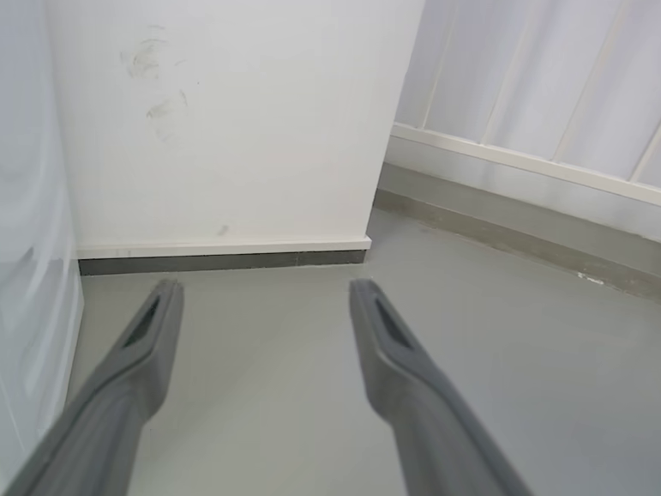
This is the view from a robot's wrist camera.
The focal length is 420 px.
> I need to know: is pixel (616, 478) over 30cm from the camera? Yes or no?
yes
> What's the straight distance from pixel (99, 263) over to the white wall @ (225, 117) (centimetres)? Tell me briefly.
Around 44.5cm.
> Along the optical axis, what's the offset from pixel (309, 494) to the white wall @ (225, 117) (centimetres)? Tell me briefly.
Close to 27.2cm.
> How far would I have to move to get from pixel (245, 28) to pixel (616, 478) in a straight line (centimetres)? Tell me briefly.
Estimated: 99.7cm.
> Please compute the straight-line distance between pixel (657, 444) and pixel (476, 115). (Unit: centimetres) Tell me briefly.
It's about 111.6cm.
